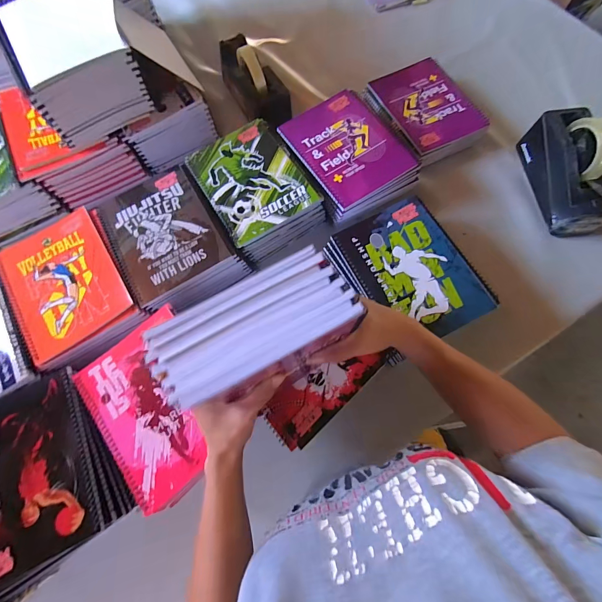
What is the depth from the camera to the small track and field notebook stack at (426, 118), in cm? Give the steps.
Opposite edges: (390, 73), (460, 151)
True size across the line of sight ≈ 20.5 cm
Apparent size = √((460 - 390)² + (151 - 73)²) = 105 px
Focal length ≈ 320 px
Distance from the camera = focal length · true size / apparent size = 320 · 20.5 / 105 = 62.5 cm
